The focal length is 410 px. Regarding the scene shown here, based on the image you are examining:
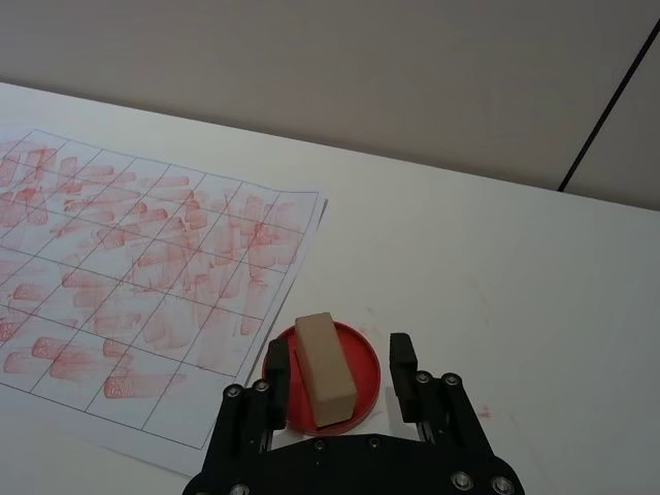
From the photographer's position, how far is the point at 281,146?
0.357m

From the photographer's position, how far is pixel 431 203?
313 mm

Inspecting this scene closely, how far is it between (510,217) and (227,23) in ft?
0.878

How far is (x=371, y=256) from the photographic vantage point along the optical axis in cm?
28.1

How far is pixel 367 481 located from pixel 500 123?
0.950 feet

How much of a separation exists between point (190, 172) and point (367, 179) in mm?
144

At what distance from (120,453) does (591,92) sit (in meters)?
0.359

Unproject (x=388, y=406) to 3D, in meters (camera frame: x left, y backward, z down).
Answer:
(-0.030, -0.212, 0.084)

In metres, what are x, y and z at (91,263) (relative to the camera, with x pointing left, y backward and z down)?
(0.159, -0.269, 0.011)

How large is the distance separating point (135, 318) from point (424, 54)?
265mm

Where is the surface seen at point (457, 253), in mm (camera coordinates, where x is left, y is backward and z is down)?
(-89, -285, 4)

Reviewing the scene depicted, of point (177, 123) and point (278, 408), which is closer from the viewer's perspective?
point (278, 408)

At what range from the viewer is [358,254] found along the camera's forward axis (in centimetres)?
28.2

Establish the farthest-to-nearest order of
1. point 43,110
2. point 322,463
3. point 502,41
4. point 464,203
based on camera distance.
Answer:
point 43,110 > point 464,203 > point 502,41 > point 322,463

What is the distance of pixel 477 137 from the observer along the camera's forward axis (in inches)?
12.79

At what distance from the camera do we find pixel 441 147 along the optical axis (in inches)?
13.41

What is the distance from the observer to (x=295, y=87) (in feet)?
1.117

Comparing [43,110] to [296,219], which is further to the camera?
[43,110]

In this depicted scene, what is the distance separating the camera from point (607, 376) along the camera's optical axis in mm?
228

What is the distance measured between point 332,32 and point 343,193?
119 mm

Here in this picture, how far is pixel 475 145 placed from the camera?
1.084 feet

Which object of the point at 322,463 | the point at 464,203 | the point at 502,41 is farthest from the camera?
the point at 464,203

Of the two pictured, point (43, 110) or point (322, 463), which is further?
point (43, 110)
